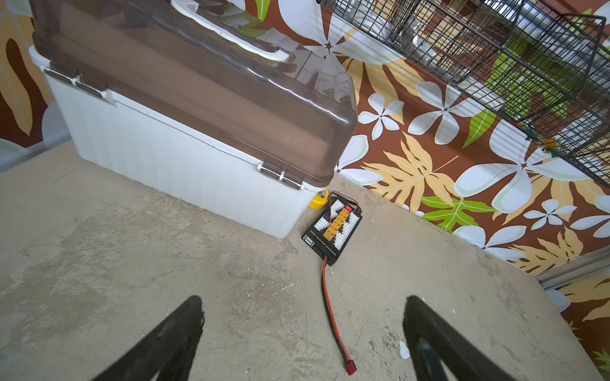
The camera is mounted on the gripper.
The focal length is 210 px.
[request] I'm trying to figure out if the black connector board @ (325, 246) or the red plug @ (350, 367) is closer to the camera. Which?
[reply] red plug
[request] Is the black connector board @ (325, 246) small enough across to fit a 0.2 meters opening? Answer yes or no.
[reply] Yes
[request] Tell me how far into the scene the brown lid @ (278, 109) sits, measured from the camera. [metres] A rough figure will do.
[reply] 0.21
